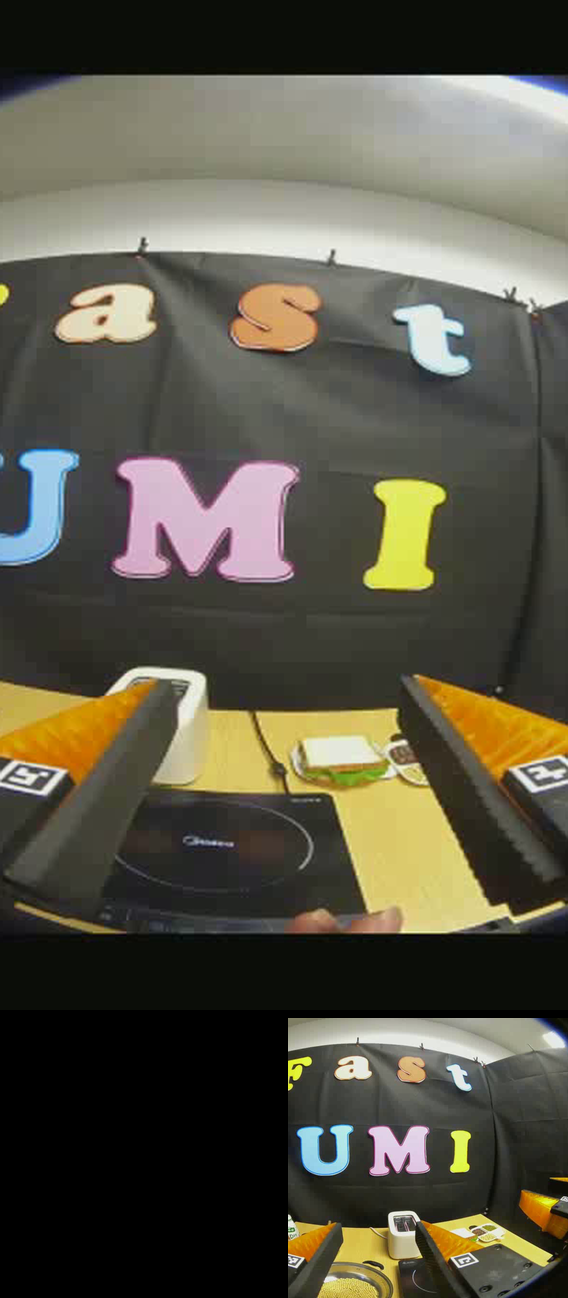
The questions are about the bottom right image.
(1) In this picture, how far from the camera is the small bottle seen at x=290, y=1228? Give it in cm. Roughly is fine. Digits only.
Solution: 36
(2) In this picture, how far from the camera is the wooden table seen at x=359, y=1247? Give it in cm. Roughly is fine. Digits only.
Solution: 54
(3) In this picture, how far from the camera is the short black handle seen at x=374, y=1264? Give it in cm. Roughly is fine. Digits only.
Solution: 42
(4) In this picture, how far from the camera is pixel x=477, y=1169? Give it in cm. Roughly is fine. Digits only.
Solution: 107
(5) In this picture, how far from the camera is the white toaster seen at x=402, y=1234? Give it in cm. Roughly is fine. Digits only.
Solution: 46
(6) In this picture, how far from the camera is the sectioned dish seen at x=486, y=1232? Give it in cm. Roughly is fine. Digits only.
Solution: 63
